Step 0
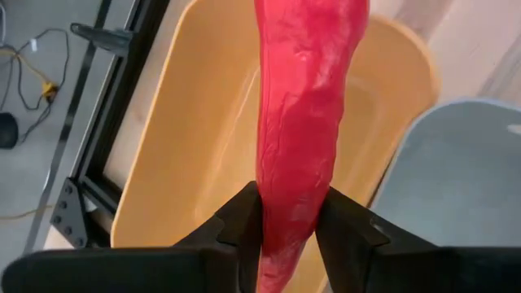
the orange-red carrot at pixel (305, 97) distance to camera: 6.9 centimetres
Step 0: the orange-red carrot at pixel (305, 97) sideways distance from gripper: Right by 0.1 centimetres
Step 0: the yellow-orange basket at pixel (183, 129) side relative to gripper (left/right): Left
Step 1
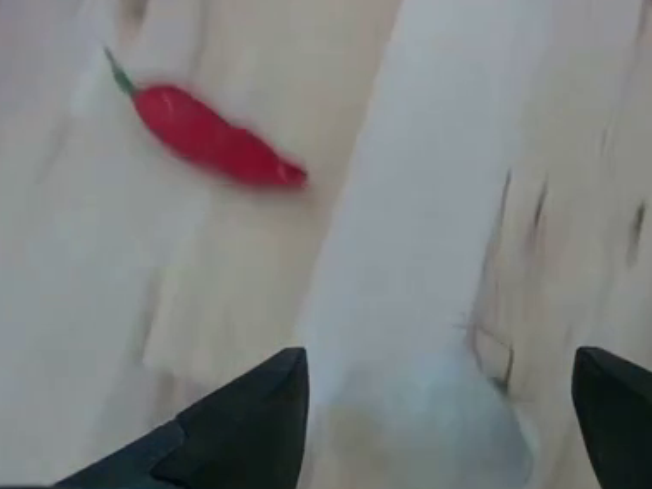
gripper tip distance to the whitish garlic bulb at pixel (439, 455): 1.5 centimetres
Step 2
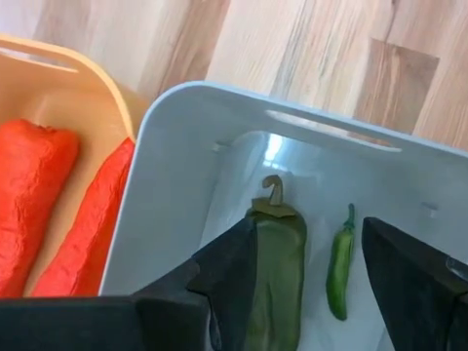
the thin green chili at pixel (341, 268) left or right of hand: Right
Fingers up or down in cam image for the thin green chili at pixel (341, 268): Down
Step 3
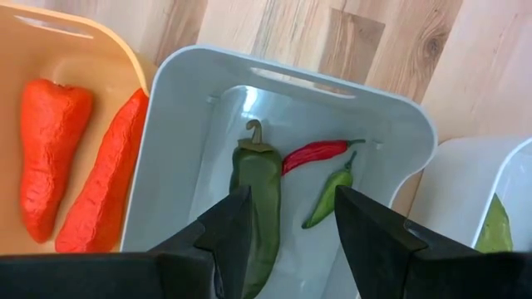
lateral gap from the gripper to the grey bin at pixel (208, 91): Left by 5.3 centimetres
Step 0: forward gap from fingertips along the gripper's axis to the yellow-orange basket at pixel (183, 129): 8.7 centimetres
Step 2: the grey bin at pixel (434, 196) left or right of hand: Right
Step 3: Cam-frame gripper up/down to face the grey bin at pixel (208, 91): Up
